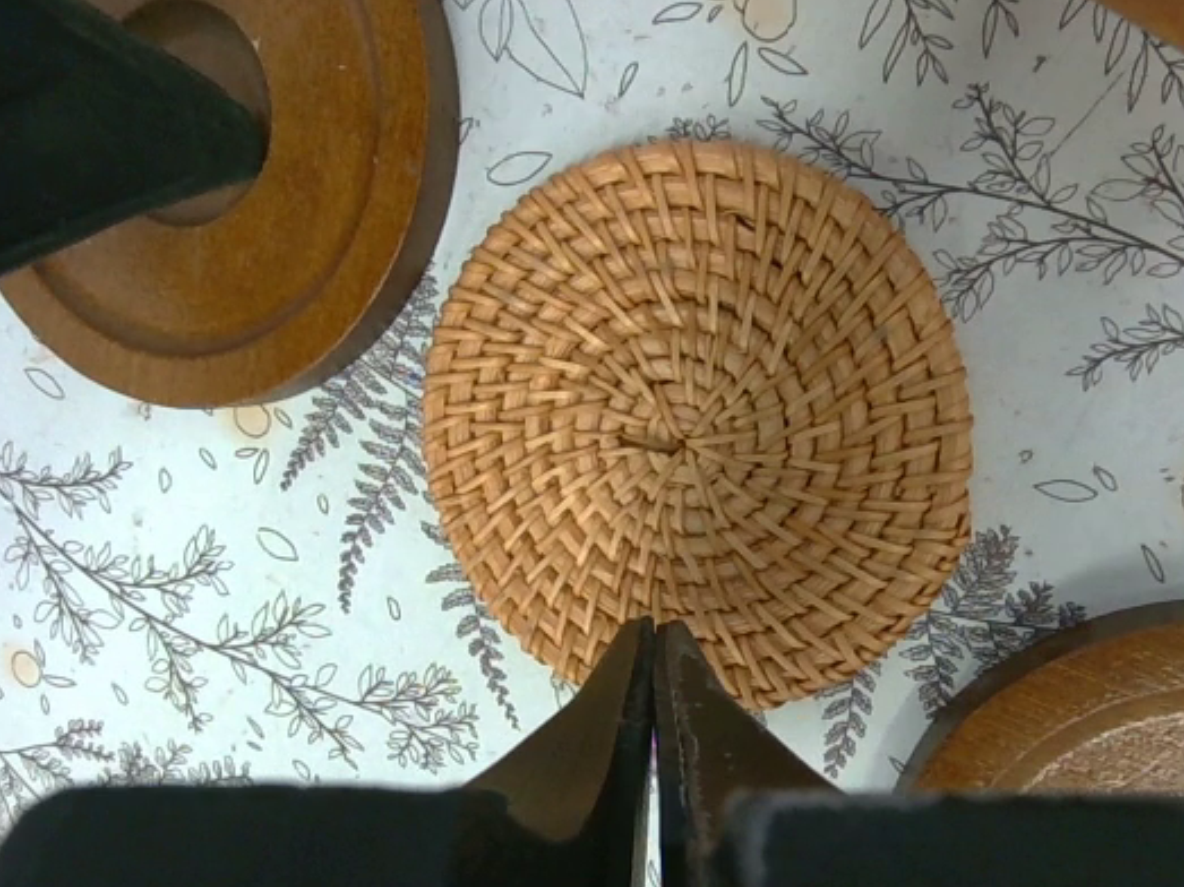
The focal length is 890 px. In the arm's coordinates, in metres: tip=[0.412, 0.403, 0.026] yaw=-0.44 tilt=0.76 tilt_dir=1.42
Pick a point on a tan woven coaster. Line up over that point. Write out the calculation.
Tan woven coaster: at (700, 401)
Going straight down, the gripper lands at: (679, 614)
Error right in the image ≈ 0.006 m
Error up in the image ≈ 0.039 m
Image right, in the arm's axes = (cos(yaw), sin(yaw)) = (cos(-0.44), sin(-0.44)) = (0.905, -0.426)
Image up, in the arm's axes = (-sin(yaw), cos(yaw)) = (0.426, 0.905)
Move = error right × image right + error up × image up = 0.006 × (0.905, -0.426) + 0.039 × (0.426, 0.905) = (0.022, 0.033) m
New position = tip + move = (0.412, 0.403) + (0.022, 0.033) = (0.434, 0.436) m
Distance to move = √(0.022² + 0.033²) = 0.040 m
Lined up before the move (within 0.02 m)? 0.040 ≥ 0.02, so no
